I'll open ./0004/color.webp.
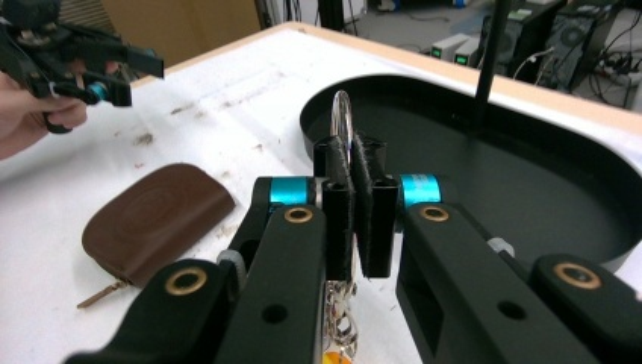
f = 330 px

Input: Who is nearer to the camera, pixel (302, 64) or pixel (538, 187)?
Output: Pixel (538, 187)
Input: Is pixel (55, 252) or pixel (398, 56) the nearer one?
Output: Pixel (55, 252)
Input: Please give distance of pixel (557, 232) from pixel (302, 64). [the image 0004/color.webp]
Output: 0.402 metres
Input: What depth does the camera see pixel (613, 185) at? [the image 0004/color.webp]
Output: 0.246 metres
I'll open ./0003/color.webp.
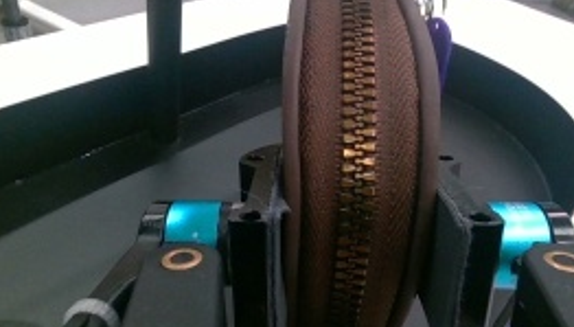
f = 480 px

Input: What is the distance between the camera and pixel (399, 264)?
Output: 0.084 metres
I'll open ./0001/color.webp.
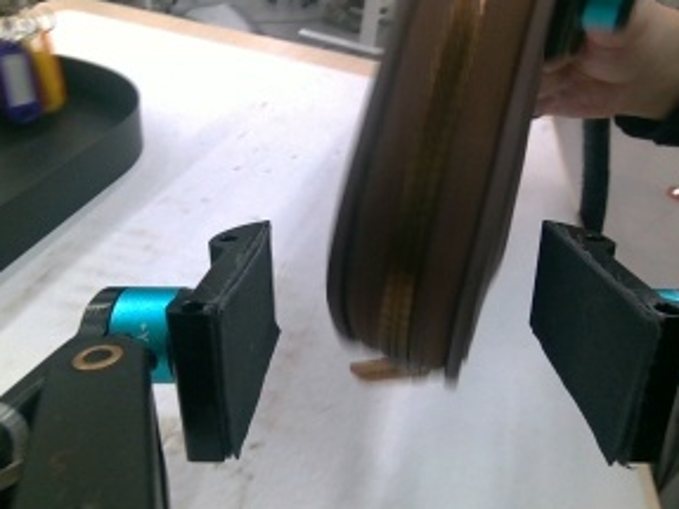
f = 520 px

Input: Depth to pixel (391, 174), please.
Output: 0.105 metres
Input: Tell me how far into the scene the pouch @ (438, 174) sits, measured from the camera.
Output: 0.103 metres
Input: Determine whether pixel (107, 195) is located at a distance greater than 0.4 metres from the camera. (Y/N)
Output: N
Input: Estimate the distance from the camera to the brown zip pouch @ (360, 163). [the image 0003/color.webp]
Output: 0.080 metres
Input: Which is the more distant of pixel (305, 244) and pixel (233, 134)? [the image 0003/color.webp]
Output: Pixel (233, 134)
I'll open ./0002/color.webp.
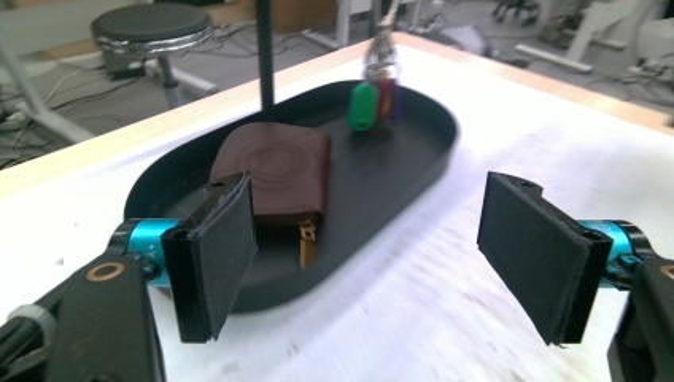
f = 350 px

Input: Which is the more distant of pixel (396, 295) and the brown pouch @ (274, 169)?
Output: The brown pouch @ (274, 169)
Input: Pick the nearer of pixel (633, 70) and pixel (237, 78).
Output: Pixel (237, 78)
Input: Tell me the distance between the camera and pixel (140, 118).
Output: 1.532 metres
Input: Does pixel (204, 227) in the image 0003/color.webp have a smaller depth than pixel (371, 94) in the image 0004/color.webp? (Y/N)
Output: Y
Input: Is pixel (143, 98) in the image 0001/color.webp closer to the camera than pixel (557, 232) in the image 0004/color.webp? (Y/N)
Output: N
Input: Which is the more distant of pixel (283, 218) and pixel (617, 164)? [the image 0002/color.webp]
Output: Pixel (617, 164)
